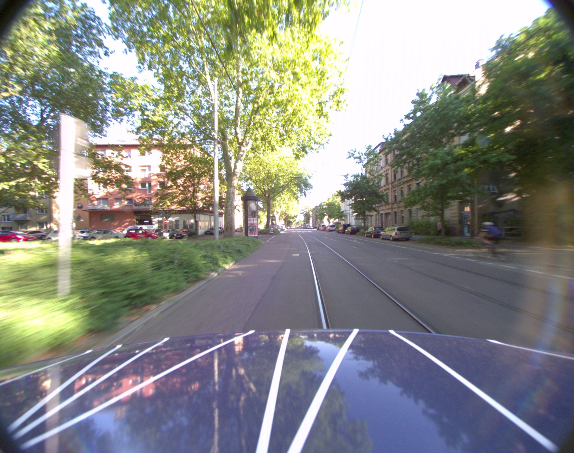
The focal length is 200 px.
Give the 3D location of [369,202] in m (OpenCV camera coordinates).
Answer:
(13.05, -4.11, 32.12)

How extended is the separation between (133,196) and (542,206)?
48810mm

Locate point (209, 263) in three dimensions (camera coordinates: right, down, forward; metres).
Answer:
(-2.98, 1.33, 7.61)

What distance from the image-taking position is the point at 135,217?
3547 centimetres

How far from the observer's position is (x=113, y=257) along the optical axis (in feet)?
16.3

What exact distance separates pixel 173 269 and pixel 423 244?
17.4m

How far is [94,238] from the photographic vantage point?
22068 millimetres

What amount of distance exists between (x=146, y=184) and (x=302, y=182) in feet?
89.5

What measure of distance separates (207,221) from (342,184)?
26.5 meters

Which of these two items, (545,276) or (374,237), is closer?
(545,276)

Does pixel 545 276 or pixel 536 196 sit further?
pixel 536 196

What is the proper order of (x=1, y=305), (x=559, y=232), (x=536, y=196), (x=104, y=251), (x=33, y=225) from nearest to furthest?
1. (x=1, y=305)
2. (x=104, y=251)
3. (x=559, y=232)
4. (x=536, y=196)
5. (x=33, y=225)

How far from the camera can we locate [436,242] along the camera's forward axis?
14868 millimetres

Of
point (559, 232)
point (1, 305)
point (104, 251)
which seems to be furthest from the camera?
point (559, 232)

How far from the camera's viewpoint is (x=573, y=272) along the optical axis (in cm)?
713

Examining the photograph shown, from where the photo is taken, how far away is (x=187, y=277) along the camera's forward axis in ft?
18.6

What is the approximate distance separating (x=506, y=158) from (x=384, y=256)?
9032 millimetres

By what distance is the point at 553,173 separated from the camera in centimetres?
1201

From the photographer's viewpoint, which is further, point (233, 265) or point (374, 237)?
point (374, 237)

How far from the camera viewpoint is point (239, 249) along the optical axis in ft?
36.6

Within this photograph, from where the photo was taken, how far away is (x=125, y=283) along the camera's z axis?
3.82 metres

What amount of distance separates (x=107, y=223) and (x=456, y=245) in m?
48.2

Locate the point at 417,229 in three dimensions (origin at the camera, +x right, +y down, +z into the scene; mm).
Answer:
(15725, 108, 24442)
